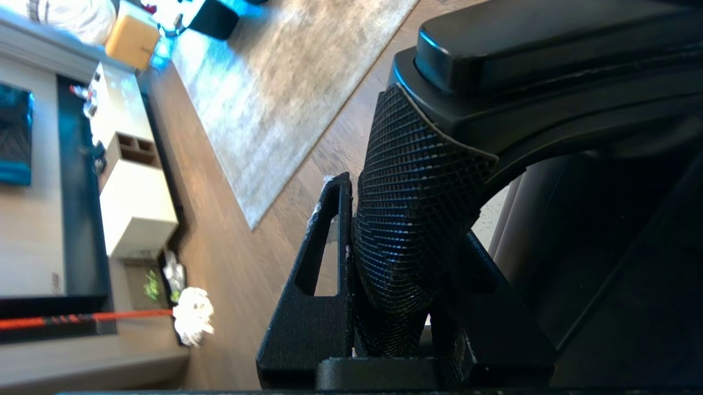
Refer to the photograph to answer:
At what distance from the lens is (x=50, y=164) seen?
2.763 meters

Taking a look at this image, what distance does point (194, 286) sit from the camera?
2.431 metres

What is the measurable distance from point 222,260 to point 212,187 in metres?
0.559

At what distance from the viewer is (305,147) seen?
193.3 centimetres

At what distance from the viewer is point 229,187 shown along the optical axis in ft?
7.727

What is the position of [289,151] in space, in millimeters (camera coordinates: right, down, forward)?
(-354, -278, 2017)

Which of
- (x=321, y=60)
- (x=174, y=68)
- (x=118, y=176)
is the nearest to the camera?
(x=321, y=60)

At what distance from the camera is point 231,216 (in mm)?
2277

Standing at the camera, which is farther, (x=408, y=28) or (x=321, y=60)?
(x=321, y=60)

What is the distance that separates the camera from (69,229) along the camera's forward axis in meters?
2.447

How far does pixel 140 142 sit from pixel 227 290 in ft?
5.417

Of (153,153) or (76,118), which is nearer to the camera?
(153,153)

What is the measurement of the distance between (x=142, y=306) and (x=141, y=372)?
0.418 meters

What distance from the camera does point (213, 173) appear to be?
2.521 m

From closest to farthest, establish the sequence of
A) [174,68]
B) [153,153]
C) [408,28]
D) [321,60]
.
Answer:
[408,28], [321,60], [153,153], [174,68]

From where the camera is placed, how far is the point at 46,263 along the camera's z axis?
7.129ft

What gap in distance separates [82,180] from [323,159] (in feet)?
7.516

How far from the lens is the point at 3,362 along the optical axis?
5.483ft

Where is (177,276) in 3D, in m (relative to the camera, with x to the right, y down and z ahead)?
(-1.250, 0.550, 2.512)

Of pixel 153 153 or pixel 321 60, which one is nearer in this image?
pixel 321 60

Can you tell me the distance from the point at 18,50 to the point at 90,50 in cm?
57.1

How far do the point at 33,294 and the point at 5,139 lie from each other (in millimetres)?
1431

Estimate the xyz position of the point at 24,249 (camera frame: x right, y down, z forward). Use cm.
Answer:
(-202.0, 30.9, 215.8)
